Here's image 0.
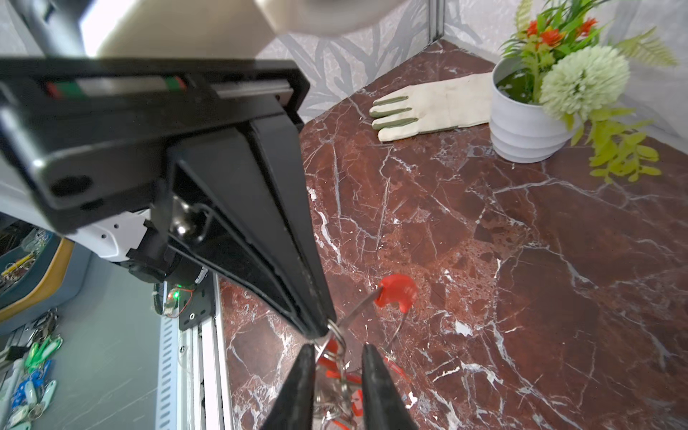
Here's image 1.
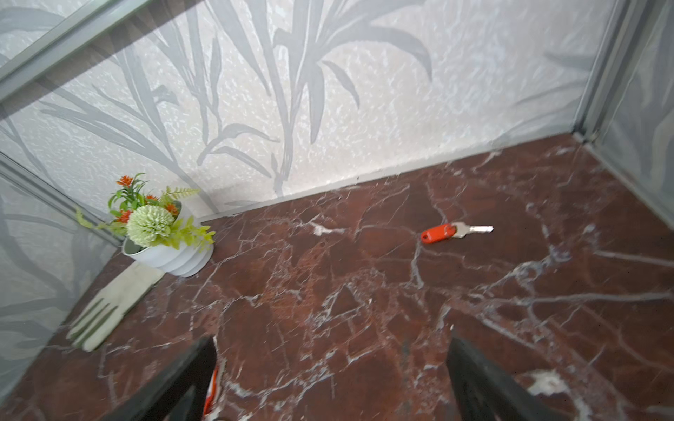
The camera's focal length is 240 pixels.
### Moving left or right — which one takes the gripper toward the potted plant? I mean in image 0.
right

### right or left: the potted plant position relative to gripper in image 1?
left

